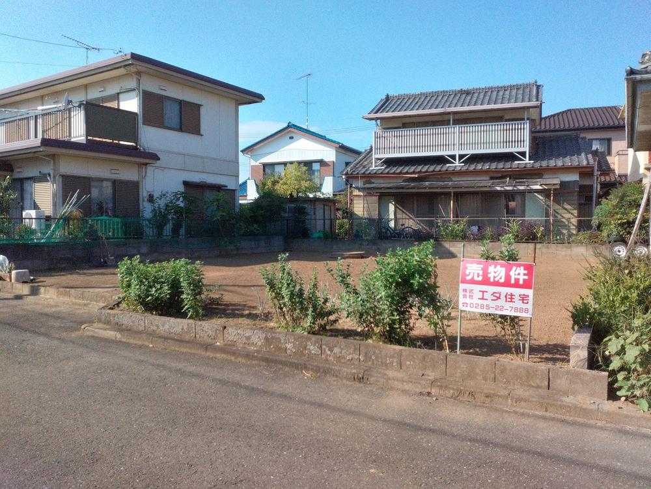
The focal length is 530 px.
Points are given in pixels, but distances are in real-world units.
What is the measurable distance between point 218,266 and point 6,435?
10.2 meters

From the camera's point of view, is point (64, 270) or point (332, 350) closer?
point (332, 350)

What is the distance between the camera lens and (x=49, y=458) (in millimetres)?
3596

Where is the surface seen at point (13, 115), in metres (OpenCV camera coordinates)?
(-12.19, -5.02, 20.64)

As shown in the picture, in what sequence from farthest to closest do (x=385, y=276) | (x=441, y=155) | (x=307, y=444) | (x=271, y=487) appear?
(x=441, y=155) > (x=385, y=276) > (x=307, y=444) > (x=271, y=487)

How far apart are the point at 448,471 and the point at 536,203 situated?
733 inches

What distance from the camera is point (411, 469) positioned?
3.49 metres

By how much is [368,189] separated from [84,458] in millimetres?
18591

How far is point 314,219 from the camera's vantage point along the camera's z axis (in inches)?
855

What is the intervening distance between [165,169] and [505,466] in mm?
16510

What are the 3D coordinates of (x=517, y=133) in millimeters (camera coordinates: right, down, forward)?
(7355, -4244, 20203)

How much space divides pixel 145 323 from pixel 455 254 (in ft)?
43.6

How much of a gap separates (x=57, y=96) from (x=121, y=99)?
3.27 m

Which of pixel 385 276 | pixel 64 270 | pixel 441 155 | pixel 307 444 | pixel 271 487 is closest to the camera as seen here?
pixel 271 487

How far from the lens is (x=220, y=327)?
251 inches

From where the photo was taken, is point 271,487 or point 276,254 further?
point 276,254

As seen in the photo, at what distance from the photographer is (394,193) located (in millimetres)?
21812

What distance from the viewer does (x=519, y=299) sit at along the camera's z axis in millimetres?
5004

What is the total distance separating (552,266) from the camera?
582 inches

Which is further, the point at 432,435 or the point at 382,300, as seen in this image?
the point at 382,300

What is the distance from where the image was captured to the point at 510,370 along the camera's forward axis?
4824 millimetres

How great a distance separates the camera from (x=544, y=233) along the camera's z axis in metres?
19.0

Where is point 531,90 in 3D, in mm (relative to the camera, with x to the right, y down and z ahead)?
(8414, -6287, 21578)
